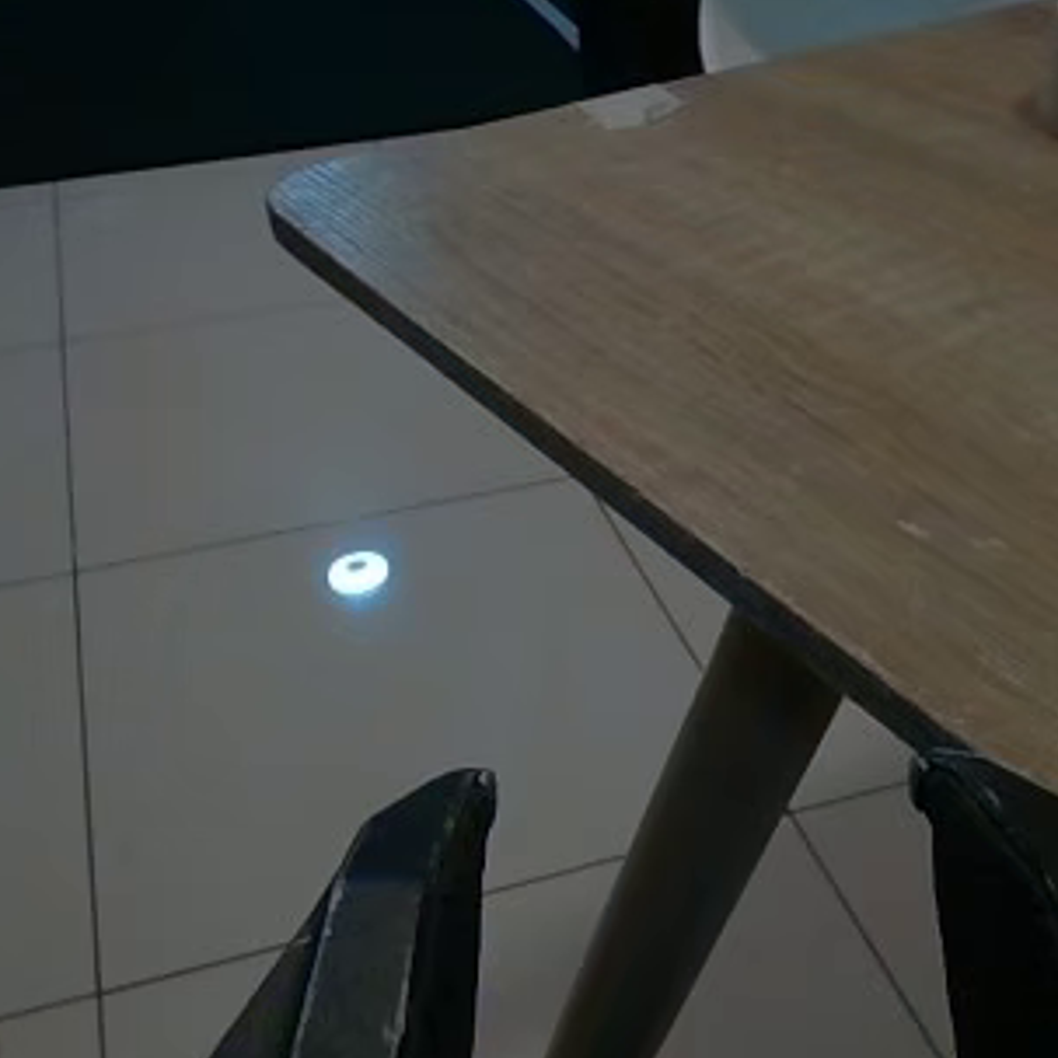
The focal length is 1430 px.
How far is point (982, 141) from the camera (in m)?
0.431
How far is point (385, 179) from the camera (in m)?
0.403
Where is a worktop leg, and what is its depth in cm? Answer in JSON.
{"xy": [759, 717], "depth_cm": 45.9}
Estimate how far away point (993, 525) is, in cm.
26.2
